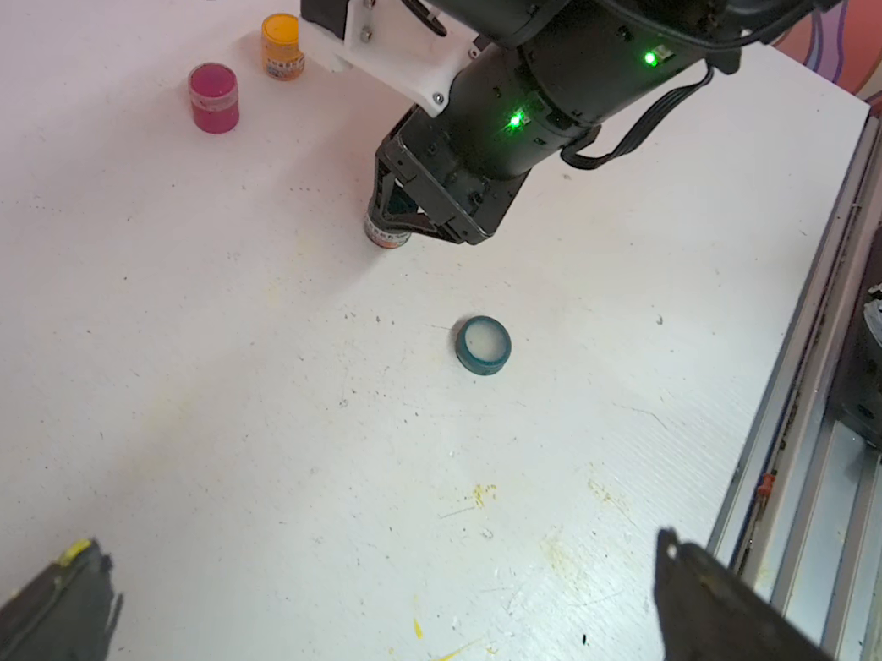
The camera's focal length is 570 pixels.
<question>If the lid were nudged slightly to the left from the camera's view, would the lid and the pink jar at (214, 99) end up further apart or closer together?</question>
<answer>Closer together.</answer>
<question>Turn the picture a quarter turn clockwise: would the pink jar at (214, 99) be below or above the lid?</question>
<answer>Above.</answer>
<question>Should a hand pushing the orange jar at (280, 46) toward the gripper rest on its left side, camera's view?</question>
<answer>Yes.</answer>
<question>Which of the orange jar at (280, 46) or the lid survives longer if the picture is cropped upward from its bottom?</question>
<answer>The orange jar.</answer>
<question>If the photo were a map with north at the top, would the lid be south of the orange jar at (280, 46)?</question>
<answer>Yes.</answer>
